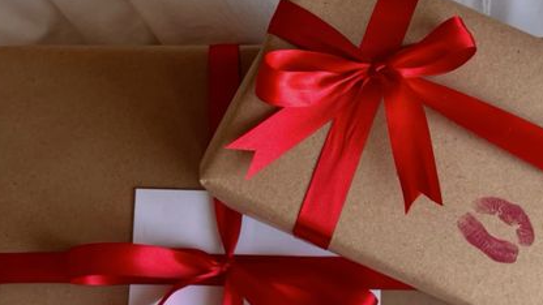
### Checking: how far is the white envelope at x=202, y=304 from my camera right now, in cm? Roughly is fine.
approximately 114 centimetres

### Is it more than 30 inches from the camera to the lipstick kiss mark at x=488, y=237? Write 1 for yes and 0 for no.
1

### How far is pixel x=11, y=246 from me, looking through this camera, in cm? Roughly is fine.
approximately 115 centimetres

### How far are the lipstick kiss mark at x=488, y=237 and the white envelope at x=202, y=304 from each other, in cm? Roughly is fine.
approximately 19 centimetres

